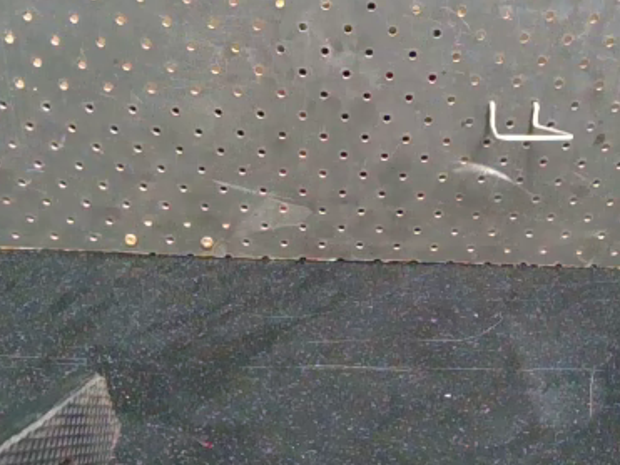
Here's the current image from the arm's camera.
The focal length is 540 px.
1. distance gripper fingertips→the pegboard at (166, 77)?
28.1 centimeters
